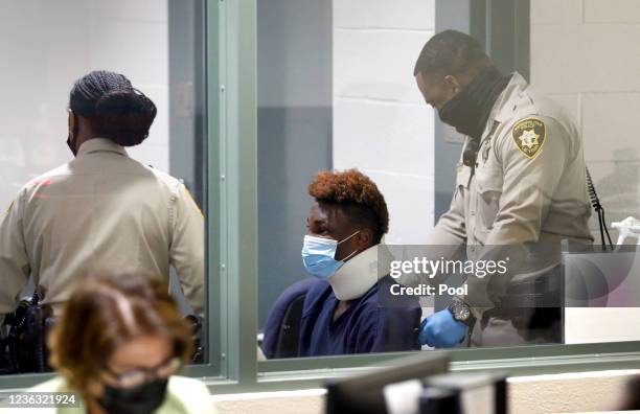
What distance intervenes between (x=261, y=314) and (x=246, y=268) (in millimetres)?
235

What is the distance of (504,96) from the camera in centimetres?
1108

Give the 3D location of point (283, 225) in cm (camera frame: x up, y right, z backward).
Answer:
(-8, -15, -1057)

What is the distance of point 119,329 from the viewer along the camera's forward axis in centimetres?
545

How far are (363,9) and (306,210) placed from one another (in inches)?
34.2

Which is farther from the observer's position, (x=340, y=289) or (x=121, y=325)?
(x=340, y=289)

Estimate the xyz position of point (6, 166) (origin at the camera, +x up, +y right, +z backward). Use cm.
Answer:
(15, -120, -973)

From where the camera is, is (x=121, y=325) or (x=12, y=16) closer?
(x=121, y=325)

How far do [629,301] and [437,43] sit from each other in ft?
5.56

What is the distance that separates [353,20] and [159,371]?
204 inches

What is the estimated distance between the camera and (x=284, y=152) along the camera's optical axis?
34.4 ft

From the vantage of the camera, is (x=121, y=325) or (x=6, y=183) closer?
(x=121, y=325)

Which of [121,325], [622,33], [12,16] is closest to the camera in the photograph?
[121,325]

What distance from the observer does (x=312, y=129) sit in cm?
1049

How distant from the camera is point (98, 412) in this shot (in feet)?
19.1

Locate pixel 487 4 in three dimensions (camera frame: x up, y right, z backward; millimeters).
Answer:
(870, 722, -10937)

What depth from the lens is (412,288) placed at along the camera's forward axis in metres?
11.0

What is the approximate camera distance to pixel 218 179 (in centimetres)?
1041

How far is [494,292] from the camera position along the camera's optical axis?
11.2 metres

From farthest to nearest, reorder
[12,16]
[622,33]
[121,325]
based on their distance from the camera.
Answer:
1. [622,33]
2. [12,16]
3. [121,325]

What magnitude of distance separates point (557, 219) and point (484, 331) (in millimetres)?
601

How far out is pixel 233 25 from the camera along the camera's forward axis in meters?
10.3

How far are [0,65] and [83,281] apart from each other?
158 inches
